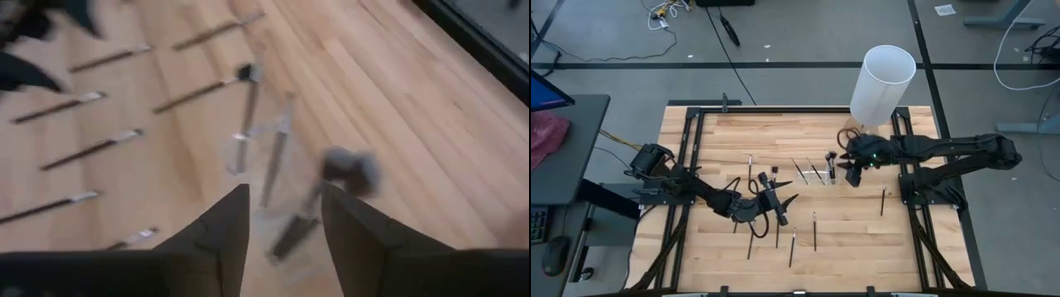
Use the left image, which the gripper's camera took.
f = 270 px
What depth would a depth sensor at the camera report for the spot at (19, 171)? 35.7 cm
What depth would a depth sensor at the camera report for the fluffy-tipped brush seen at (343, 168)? 18.8 cm
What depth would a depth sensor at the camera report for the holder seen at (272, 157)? 32.4 cm
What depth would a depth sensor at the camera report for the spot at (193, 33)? 42.7 cm
